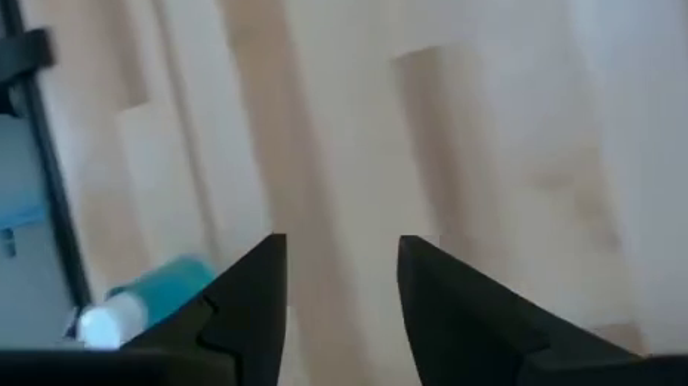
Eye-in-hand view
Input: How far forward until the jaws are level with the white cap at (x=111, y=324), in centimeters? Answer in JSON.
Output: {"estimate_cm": 8.6}
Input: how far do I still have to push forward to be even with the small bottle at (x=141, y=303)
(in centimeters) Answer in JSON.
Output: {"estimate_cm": 9.9}
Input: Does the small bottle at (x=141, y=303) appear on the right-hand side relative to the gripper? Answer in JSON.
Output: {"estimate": false}
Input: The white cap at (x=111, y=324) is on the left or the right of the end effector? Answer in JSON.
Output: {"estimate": "left"}
